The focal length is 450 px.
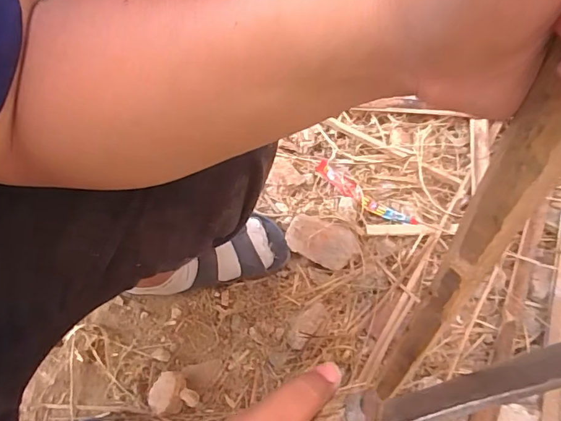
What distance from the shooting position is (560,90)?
0.494 ft

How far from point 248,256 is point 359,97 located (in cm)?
52.0

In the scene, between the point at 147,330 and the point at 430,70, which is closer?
the point at 430,70

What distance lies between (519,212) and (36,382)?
0.712 meters

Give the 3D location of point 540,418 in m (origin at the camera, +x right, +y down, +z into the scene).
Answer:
(0.369, 0.296, 0.635)

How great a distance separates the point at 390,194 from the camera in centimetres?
74.4

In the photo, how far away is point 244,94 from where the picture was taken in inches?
7.45

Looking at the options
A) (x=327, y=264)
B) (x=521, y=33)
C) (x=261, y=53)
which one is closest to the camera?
(x=521, y=33)

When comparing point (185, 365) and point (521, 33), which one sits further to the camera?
point (185, 365)

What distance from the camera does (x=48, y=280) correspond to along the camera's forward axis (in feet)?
1.120

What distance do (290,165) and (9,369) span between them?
48.9 centimetres

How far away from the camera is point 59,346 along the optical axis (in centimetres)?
68.3

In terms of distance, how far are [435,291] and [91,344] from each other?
571 millimetres

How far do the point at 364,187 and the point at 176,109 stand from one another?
569 millimetres

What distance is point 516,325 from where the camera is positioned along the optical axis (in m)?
0.673

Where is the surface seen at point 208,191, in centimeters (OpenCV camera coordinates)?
(-5.2, -1.3, 32.0)

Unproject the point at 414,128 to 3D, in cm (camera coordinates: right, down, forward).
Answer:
(23.2, -14.1, 77.1)

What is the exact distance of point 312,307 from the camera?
0.663 meters

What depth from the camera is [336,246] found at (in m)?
0.656

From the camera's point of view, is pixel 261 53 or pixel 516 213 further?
pixel 516 213

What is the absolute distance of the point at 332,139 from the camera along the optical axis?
0.779 metres

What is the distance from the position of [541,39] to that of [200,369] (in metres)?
0.638

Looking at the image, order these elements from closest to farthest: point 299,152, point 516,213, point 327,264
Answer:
point 516,213 < point 327,264 < point 299,152
